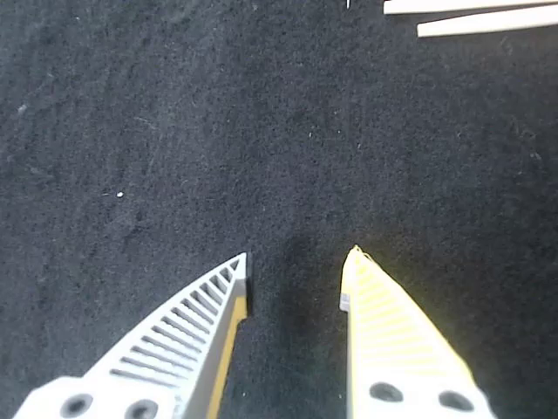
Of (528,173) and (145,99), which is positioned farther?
(145,99)

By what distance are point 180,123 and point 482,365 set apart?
13.4 cm

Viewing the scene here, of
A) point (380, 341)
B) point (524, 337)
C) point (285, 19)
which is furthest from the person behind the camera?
point (285, 19)

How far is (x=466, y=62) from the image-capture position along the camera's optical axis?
134 mm

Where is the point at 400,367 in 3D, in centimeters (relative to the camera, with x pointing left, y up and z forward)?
(-2.6, -3.3, 8.0)

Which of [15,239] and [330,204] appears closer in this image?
[330,204]

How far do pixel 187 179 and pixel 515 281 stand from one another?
0.12 m

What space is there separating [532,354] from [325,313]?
0.209 feet

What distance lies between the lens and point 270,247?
142 millimetres

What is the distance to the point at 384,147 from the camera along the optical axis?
5.40 inches

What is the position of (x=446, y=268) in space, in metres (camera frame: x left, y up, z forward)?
(-0.057, -0.021, 0.129)

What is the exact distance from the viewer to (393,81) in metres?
0.14

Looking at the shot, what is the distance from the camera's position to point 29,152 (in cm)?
17.0

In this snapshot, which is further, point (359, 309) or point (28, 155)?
point (28, 155)

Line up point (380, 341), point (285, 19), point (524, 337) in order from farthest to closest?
point (285, 19) > point (524, 337) > point (380, 341)

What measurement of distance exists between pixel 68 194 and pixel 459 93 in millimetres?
153

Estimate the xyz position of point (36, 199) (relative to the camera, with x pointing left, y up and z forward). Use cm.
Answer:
(9.8, 0.2, 16.7)

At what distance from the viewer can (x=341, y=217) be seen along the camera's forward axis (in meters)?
0.14

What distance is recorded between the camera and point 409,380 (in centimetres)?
7.5

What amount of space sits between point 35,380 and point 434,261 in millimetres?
159

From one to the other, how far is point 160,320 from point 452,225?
0.10 meters

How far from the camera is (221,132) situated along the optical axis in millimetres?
151

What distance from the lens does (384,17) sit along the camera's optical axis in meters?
0.14
